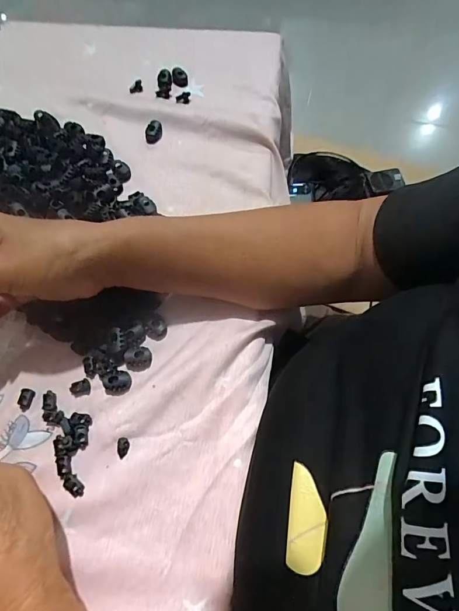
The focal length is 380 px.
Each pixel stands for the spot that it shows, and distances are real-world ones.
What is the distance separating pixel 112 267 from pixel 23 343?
0.407ft

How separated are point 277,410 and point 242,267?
123 mm

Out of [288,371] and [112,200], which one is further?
[112,200]

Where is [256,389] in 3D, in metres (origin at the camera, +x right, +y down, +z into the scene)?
(0.023, 0.070, 0.315)

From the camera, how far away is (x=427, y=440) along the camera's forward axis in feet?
0.543

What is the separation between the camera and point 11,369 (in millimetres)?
324

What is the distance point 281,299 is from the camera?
328mm

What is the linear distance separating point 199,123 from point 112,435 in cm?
33.6

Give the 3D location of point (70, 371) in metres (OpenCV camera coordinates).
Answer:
(-0.134, 0.056, 0.321)

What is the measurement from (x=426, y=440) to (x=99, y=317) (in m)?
0.267

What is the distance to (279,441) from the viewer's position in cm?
31.3

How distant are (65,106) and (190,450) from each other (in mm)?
407

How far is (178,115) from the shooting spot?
42.9 cm

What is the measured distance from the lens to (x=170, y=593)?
258 mm

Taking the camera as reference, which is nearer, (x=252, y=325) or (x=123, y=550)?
(x=123, y=550)

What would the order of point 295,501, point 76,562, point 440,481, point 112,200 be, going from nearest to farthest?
point 440,481
point 295,501
point 76,562
point 112,200

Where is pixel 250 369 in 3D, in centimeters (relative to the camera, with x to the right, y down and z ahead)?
(1.8, 5.5, 32.1)

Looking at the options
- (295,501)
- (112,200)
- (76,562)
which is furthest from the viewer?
(112,200)

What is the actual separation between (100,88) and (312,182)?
1.178ft

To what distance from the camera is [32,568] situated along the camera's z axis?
0.216 meters

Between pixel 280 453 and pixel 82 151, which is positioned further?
pixel 82 151

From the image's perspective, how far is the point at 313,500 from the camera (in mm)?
219

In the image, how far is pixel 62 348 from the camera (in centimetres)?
32.8
